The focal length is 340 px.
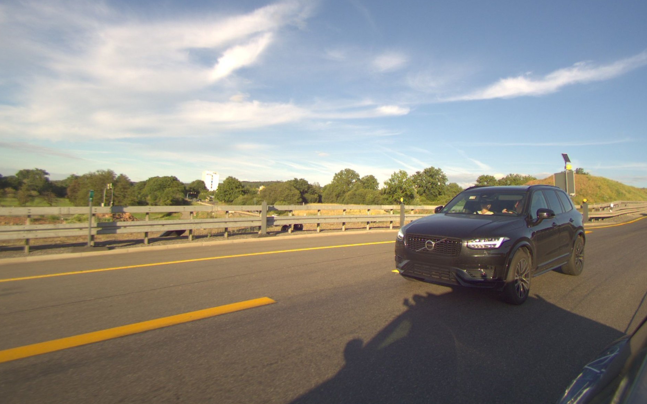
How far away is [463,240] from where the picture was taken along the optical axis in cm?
502

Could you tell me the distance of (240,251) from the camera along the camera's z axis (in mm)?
9279

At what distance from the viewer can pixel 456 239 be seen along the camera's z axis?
5114mm

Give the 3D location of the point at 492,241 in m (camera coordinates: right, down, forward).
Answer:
(2.38, 0.53, 4.88)

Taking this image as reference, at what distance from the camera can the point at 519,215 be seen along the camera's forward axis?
5642 mm

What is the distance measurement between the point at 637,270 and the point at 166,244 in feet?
37.6

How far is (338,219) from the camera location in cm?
1445

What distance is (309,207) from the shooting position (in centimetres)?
1392

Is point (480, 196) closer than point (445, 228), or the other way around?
point (445, 228)

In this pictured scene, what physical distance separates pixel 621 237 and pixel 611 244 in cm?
295

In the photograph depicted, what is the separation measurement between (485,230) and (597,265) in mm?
4847

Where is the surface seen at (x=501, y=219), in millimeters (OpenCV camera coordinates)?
(2703, 259, 5250)

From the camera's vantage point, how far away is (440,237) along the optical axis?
5.29 metres

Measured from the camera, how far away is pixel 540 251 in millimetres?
5322

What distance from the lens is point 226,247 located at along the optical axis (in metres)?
9.80

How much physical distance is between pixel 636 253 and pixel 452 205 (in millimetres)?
6783

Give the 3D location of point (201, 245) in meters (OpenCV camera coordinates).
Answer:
(-3.62, 1.25, 10.22)

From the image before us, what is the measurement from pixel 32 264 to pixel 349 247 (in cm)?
759

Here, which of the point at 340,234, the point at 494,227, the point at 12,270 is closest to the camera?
the point at 494,227

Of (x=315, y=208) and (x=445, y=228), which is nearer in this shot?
(x=445, y=228)

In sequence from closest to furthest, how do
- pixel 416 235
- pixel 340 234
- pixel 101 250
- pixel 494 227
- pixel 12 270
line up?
pixel 494 227 → pixel 416 235 → pixel 12 270 → pixel 101 250 → pixel 340 234

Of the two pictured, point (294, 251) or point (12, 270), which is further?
point (294, 251)

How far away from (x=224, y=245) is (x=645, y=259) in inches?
437
